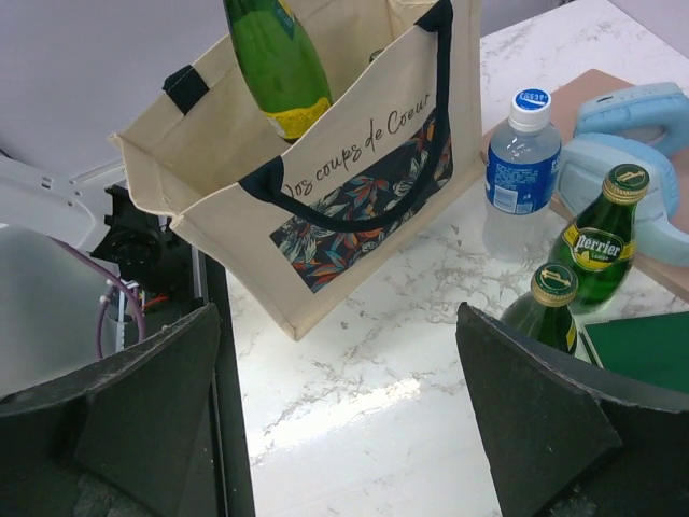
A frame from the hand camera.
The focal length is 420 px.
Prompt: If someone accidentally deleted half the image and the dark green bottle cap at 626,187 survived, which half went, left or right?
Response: left

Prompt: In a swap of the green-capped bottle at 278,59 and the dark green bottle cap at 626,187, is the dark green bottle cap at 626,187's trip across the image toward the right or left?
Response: left

